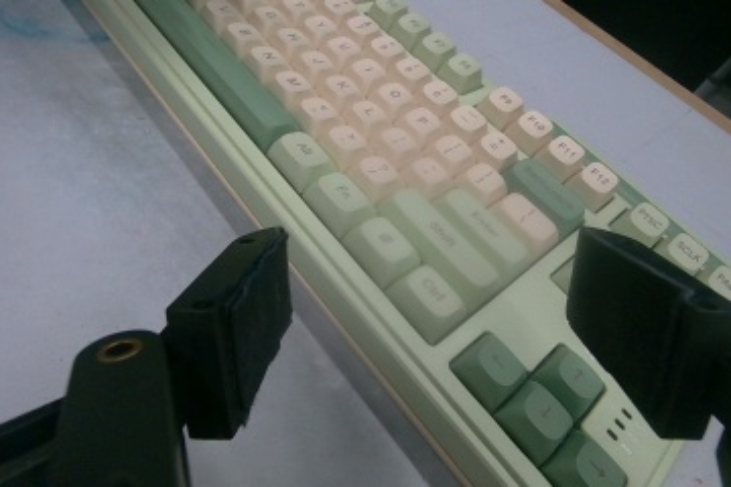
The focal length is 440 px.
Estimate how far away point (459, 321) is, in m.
0.142
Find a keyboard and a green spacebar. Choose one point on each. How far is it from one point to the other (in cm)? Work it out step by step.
Keyboard: at (429, 187), depth: about 16.9 cm
Green spacebar: at (256, 110), depth: about 16.8 cm
Difference in the image plane: about 7.2 cm
Depth difference = 16.9 - 16.8 = 0.1 cm
Distance = sqrt(difference in the image plane^2 + depth difference^2) = sqrt(7.2^2 + 0.1^2) = 7.2 cm
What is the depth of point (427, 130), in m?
0.188
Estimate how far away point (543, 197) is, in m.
0.179
